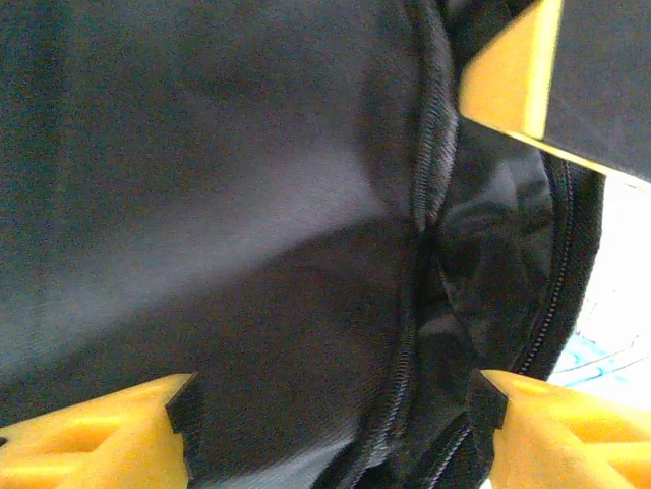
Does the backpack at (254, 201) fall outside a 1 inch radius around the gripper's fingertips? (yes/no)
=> yes
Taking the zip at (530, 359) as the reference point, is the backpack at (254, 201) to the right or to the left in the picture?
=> left
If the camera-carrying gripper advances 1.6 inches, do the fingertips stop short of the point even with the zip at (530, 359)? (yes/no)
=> no
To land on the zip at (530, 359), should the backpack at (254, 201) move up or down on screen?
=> down
